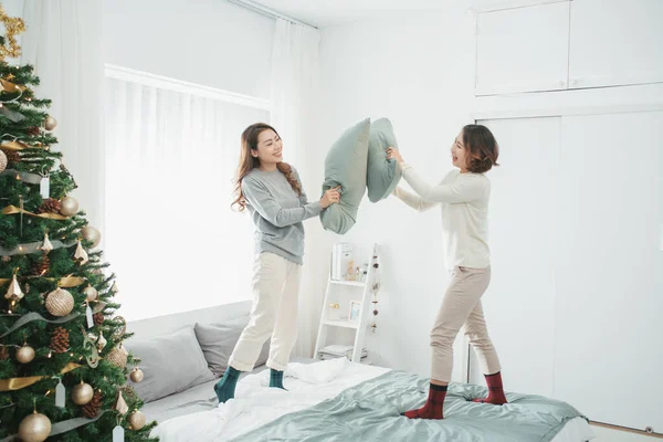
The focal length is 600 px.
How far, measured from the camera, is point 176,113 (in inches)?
145

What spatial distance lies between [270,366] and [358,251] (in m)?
1.66

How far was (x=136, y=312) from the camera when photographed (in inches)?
134

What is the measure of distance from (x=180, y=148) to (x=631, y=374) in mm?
2952

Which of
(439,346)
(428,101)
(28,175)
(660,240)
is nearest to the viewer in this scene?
(28,175)

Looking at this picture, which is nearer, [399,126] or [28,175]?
[28,175]

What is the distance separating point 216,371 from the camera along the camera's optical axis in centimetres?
330

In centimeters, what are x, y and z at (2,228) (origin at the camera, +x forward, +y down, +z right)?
(137, 2, -75)

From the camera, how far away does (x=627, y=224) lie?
11.4 ft

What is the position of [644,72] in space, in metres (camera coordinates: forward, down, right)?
(3.34, -0.82, 1.73)

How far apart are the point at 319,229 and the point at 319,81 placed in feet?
3.63

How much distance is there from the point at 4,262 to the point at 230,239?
107 inches

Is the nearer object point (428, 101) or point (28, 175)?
point (28, 175)

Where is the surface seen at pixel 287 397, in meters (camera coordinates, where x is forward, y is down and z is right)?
(2.66, 0.78, -0.19)

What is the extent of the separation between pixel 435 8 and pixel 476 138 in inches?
65.1

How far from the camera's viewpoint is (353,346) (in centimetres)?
430

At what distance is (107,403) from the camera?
1.53 metres

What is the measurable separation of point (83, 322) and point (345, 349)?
277 cm

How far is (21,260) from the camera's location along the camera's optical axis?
139 cm

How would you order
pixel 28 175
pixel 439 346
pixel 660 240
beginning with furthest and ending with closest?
1. pixel 660 240
2. pixel 439 346
3. pixel 28 175

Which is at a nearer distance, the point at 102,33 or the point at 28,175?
the point at 28,175

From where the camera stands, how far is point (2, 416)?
1360mm

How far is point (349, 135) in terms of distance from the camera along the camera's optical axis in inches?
106
